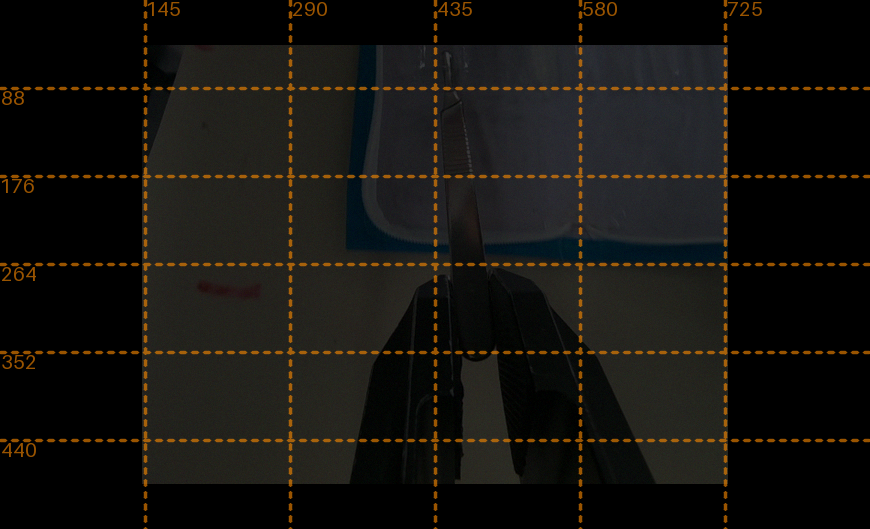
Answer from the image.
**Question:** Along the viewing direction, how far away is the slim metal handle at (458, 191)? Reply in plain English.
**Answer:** The slim metal handle at (458, 191) is at a depth of 123 millimeters.

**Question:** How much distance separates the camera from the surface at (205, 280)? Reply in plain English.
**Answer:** The z-distance from the camera to the surface at (205, 280) is 126 millimeters.

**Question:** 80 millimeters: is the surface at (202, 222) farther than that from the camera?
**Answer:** yes

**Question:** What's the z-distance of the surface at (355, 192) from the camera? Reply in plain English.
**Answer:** As far as I can tell, the surface at (355, 192) is 139 millimeters from the camera.

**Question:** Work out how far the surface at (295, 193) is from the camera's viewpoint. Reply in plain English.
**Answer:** The range from the camera to the surface at (295, 193) is 136 millimeters.

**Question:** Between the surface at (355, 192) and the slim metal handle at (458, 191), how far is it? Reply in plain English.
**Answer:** Between the slim metal handle at (458, 191) and the surface at (355, 192), the distance is 42 millimeters.

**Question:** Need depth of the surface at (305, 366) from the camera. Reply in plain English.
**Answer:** Measured from the camera, the surface at (305, 366) is 126 millimeters away.

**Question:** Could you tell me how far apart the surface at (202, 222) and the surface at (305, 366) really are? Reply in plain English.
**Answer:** A string stretched from the surface at (202, 222) to the surface at (305, 366) would measure 64 millimeters.

